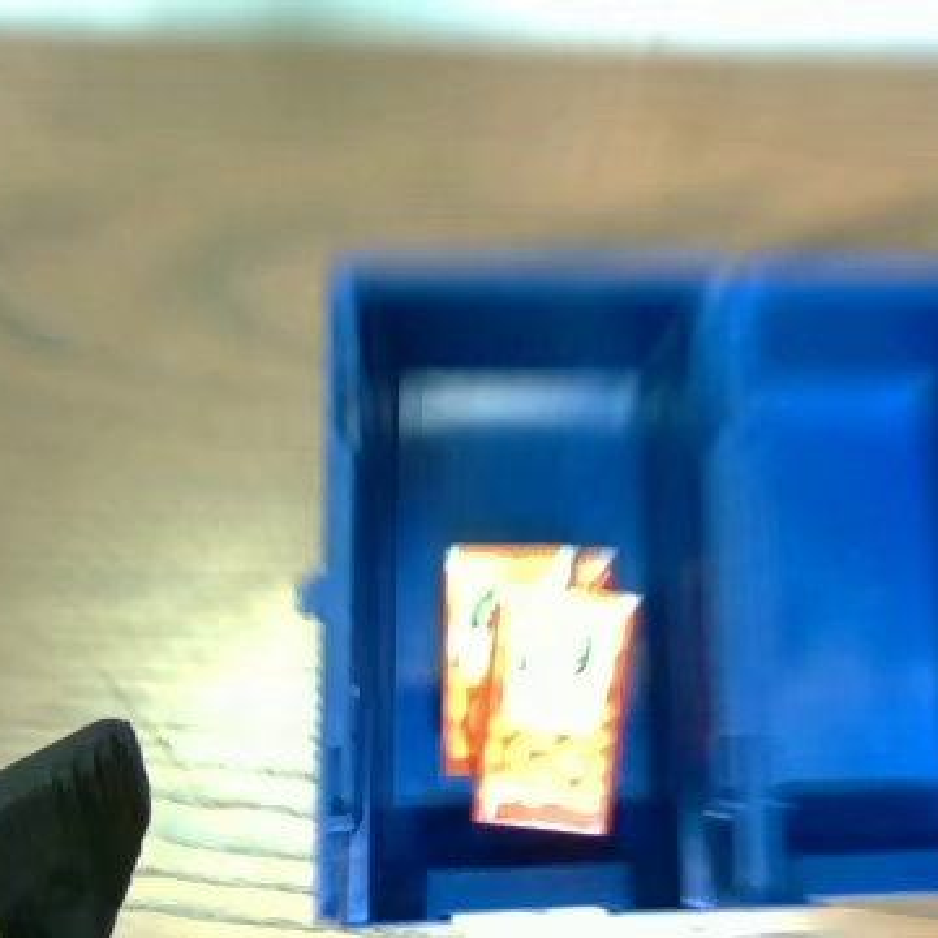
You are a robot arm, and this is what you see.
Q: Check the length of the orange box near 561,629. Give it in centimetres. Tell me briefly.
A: In real life, the orange box near 561,629 is about 6.3 cm long.
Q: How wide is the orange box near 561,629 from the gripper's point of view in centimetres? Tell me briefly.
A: The estimated width of the orange box near 561,629 is 3.5 cm.
